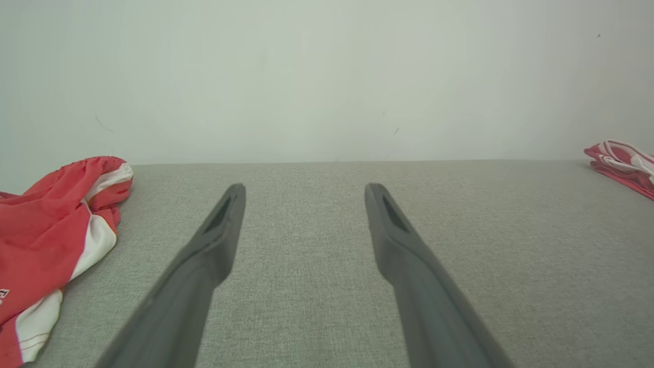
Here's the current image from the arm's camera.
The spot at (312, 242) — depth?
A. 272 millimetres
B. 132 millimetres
A

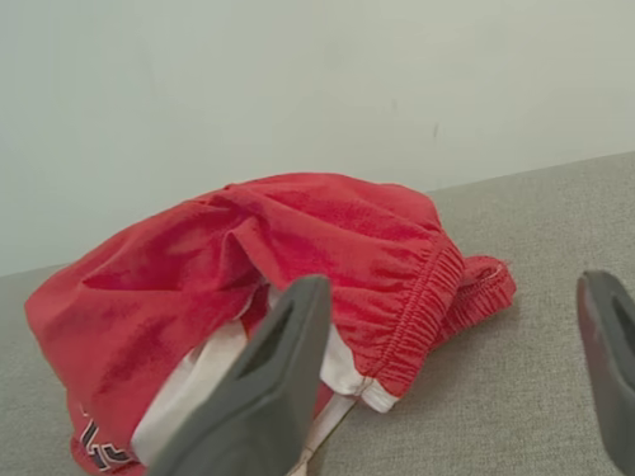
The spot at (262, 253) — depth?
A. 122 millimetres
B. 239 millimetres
B

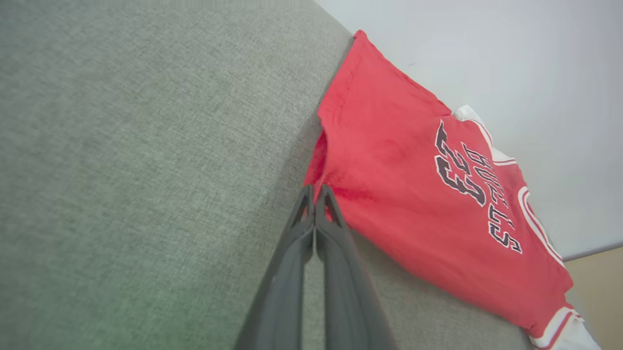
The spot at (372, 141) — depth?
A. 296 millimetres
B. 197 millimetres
B

